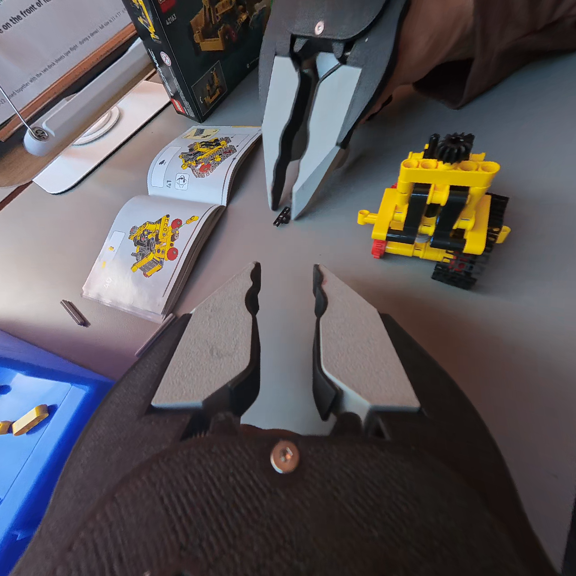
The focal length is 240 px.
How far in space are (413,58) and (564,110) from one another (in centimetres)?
14.5

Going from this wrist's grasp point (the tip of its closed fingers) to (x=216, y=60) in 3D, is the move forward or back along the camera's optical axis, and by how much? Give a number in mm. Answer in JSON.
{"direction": "forward", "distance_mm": 130}

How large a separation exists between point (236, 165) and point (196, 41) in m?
0.150

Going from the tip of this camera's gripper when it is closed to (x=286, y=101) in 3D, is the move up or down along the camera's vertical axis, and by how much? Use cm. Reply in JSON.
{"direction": "up", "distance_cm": 11.6}

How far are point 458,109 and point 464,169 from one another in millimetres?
171

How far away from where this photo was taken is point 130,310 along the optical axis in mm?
201

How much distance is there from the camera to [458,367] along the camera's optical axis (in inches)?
5.45

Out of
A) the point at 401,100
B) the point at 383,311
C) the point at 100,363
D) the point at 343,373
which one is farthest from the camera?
the point at 401,100

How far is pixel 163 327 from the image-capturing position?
0.188 metres

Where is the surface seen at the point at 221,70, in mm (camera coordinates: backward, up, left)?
(-294, 266, 81)

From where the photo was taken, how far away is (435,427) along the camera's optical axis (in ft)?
0.192

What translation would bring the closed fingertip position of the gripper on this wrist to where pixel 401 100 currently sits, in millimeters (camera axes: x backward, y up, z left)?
(-92, 174, -115)

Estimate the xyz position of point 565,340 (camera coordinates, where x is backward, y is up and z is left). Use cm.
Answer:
(-13.3, -2.9, -15.3)

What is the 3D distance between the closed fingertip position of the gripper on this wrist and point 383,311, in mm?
71

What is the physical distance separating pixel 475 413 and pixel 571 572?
116 millimetres

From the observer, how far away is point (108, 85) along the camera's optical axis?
9.57 inches

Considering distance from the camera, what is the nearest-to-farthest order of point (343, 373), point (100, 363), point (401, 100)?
point (343, 373)
point (100, 363)
point (401, 100)

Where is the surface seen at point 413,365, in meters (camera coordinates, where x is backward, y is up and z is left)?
(-0.074, -0.024, -0.038)

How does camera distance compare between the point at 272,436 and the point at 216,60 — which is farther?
the point at 216,60

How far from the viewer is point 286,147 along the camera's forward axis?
7.41 inches

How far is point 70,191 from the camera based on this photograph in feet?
0.999

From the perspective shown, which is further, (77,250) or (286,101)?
(77,250)

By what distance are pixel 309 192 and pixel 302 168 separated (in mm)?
18

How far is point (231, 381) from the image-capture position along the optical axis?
69mm

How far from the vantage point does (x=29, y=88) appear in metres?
0.220

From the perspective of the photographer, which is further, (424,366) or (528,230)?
(528,230)

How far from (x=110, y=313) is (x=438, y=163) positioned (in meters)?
0.256
